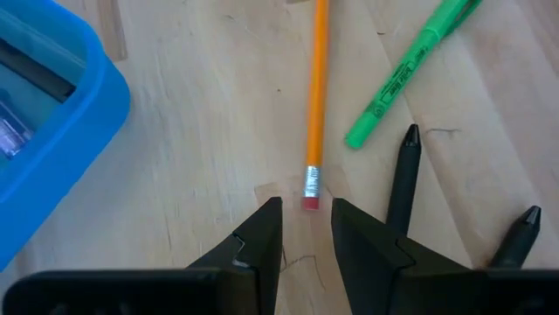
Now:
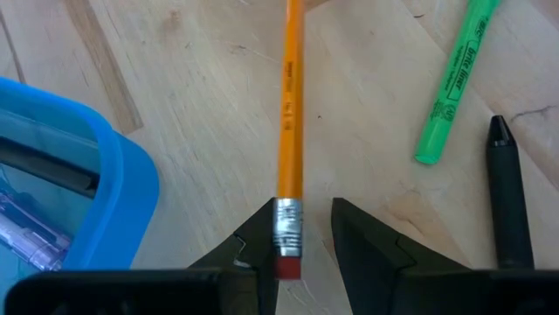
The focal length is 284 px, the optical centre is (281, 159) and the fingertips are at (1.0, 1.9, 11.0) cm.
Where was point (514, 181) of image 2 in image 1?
[411, 174]
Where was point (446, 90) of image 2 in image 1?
[381, 93]
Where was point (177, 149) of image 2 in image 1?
[153, 85]
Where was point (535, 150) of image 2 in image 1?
[437, 158]
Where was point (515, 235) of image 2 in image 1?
[400, 213]
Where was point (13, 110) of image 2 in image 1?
[12, 13]
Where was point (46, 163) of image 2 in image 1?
[31, 64]
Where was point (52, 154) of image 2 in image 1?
[37, 59]
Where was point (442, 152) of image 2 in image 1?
[366, 141]
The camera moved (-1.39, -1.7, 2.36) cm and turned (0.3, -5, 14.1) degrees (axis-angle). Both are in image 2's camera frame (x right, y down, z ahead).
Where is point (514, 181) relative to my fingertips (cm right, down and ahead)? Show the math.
Same point in image 1: (411, 174)
Lens distortion: small
Corrected for the turn = (411, 174) rotated by (-0.3, 5, -14.1) degrees = (442, 139)
Parallax in x = 442 - 514 = -72 px
Pixels from centre = 442 - 281 = 161 px
Depth = (focal length * move right - pixels from centre * move ahead) / parallax = (284 * (-1.39) - 161 * 2.36) / (-72) = (-394.76 - 379.96) / (-72) = -774.72 / (-72) = 10.8 cm
Right of the camera = (x - centre x) * depth / focal length = (514 - 281) * 10.8 / 284 = 8.9 cm
Down from the camera = (y - centre y) * depth / focal length = (181 - 159) * 10.8 / 284 = 0.8 cm
From the fingertips = (right, down, depth) - fingertips = (8.9, 0.8, 10.8) - (1.0, 1.9, 11.0) = (7.9, -1.1, -0.2) cm
Between the fingers? no
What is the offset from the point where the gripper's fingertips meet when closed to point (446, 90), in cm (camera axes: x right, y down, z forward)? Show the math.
Same point in image 1: (381, 93)
Lens distortion: small
Corrected for the turn = (381, 93) rotated by (-0.3, 5, -14.1) degrees = (390, 66)
Parallax in x = 390 - 446 = -56 px
Pixels from centre = 390 - 281 = 109 px
Depth = (focal length * move right - pixels from centre * move ahead) / parallax = (284 * (-1.39) - 109 * 2.36) / (-56) = (-394.76 - 257.24) / (-56) = -652 / (-56) = 11.6 cm
Right of the camera = (x - centre x) * depth / focal length = (446 - 281) * 11.6 / 284 = 6.7 cm
Down from the camera = (y - centre y) * depth / focal length = (90 - 159) * 11.6 / 284 = -2.8 cm
From the fingertips = (right, down, depth) - fingertips = (6.7, -2.8, 11.6) - (1.0, 1.9, 11.0) = (5.7, -4.7, 0.6) cm
Between the fingers? no
